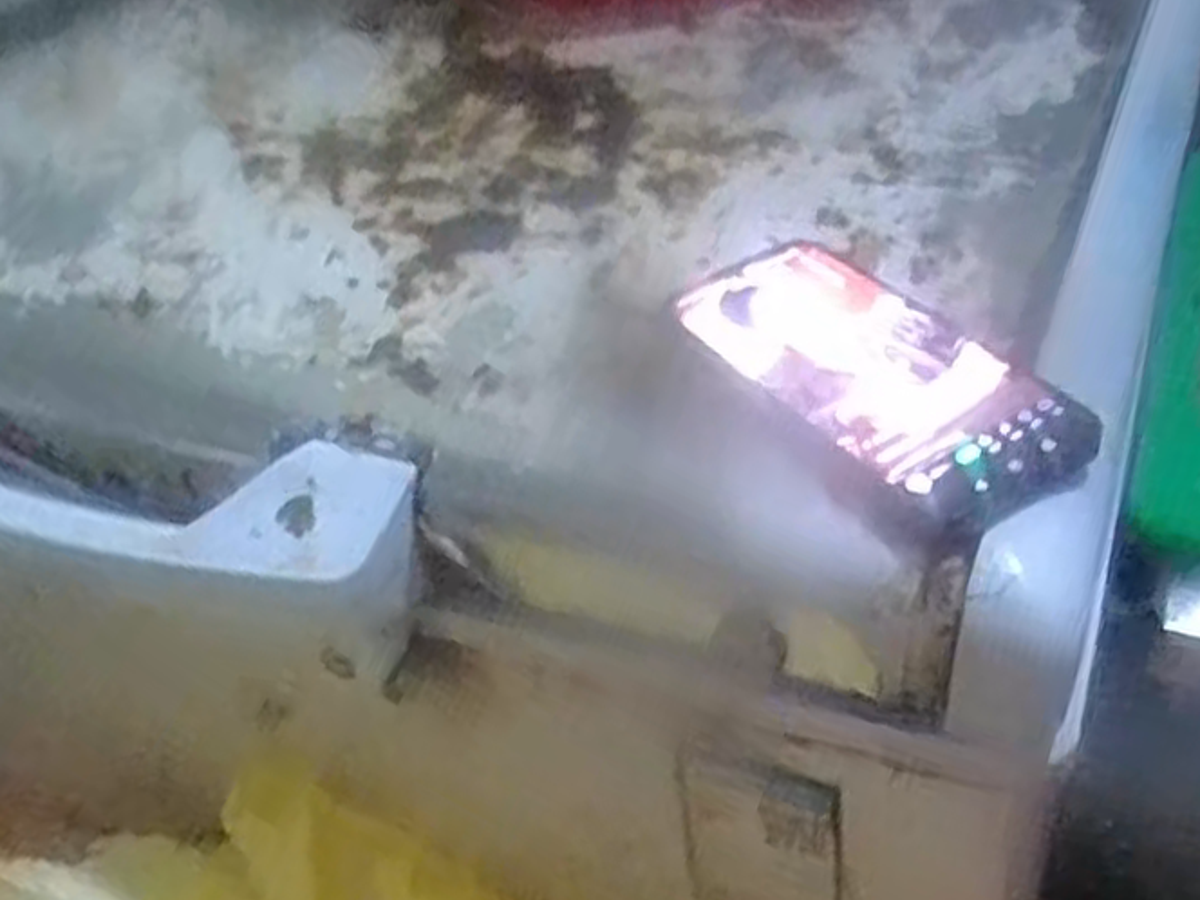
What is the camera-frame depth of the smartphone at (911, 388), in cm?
42.5
